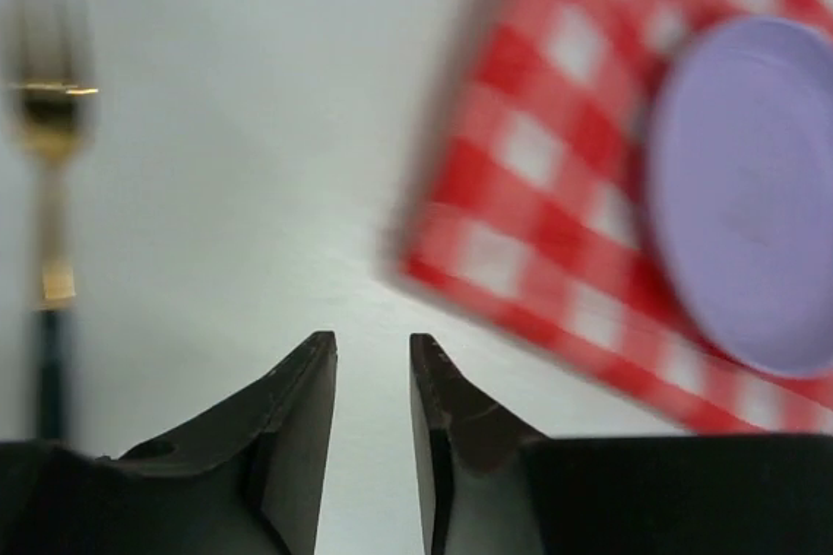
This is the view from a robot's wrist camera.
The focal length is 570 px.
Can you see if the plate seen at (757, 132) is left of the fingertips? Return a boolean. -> False
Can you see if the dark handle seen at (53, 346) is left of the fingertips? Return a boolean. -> True
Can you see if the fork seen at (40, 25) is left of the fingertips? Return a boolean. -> True
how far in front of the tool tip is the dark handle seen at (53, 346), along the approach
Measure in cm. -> That'd be 2.8 cm.
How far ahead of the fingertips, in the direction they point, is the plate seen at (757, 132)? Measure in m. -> The plate seen at (757, 132): 0.195 m.
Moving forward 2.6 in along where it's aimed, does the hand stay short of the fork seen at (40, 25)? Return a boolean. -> True
